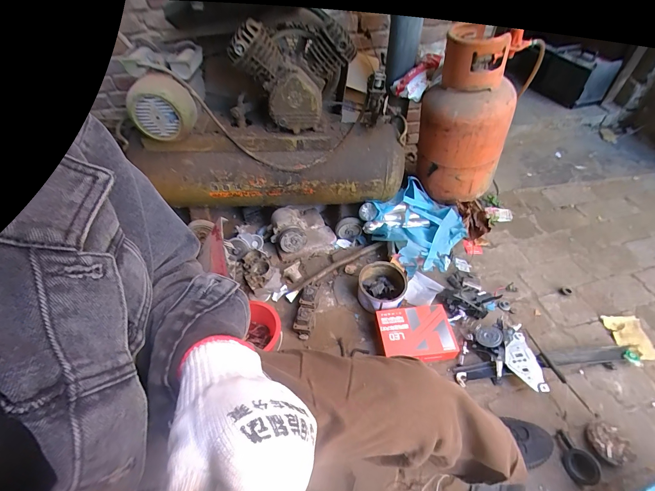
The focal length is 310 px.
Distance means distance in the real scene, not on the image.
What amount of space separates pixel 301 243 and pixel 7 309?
3.188 ft

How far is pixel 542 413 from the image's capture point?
0.804 m

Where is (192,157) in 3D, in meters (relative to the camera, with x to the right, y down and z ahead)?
(-0.416, -0.271, 0.964)

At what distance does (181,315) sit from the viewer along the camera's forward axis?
27.1cm

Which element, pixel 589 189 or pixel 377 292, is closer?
pixel 377 292

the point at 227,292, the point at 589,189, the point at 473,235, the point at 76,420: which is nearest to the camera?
the point at 76,420

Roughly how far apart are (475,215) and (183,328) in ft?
3.893

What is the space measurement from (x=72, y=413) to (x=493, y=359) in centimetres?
95.6

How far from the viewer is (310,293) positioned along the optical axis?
1004mm

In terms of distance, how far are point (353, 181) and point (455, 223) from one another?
16.91 inches

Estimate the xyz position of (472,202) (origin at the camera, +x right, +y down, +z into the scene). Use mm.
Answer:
(555, -165, 1199)

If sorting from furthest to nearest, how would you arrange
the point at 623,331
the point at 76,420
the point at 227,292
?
the point at 623,331, the point at 227,292, the point at 76,420

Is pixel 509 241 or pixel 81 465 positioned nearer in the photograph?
pixel 81 465

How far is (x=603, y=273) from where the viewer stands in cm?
109.4

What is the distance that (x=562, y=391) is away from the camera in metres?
0.823

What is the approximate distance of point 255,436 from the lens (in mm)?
162

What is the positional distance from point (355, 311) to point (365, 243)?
29.3 cm

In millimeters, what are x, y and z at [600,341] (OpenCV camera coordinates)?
(812, 286, 930)

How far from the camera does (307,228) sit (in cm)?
121.4

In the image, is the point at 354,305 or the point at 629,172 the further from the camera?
the point at 629,172

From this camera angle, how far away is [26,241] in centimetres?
16.5

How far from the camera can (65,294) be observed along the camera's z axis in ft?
0.559

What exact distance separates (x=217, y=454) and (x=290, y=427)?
0.040 metres
